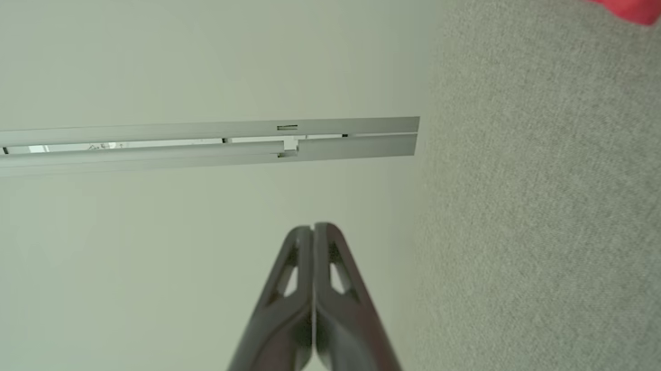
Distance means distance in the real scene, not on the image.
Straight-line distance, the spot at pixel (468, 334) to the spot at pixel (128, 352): 951 mm.
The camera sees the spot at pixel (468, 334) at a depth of 307 mm.
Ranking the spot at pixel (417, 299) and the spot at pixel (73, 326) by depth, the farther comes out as the spot at pixel (73, 326).
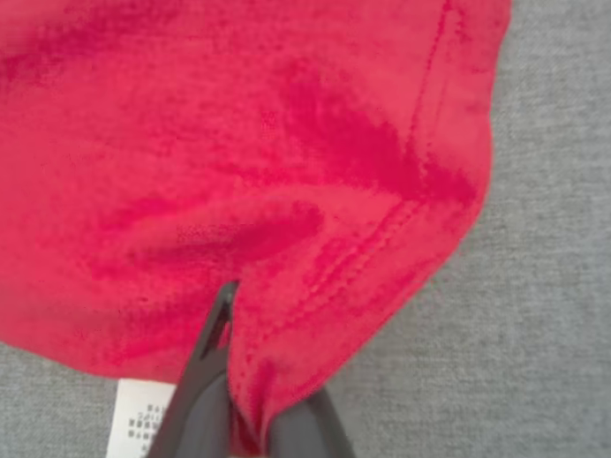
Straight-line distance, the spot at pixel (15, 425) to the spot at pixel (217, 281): 77 mm.
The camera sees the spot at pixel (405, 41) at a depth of 126 mm.
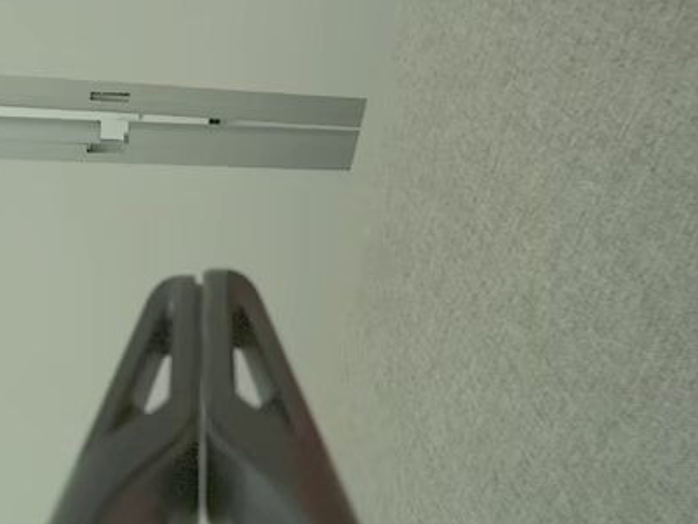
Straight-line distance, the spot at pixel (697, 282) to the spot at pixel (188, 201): 671 mm.
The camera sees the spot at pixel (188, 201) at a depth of 832 mm.
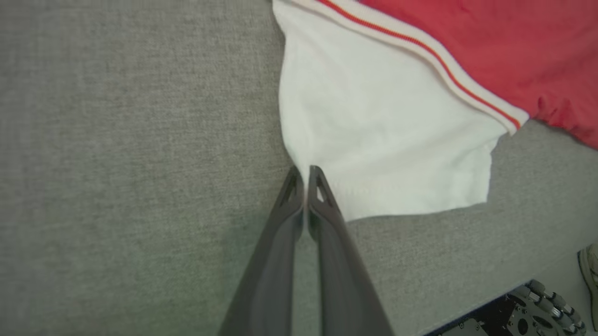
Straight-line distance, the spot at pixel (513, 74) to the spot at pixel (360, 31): 110 mm.
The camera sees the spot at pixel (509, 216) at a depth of 142 mm.
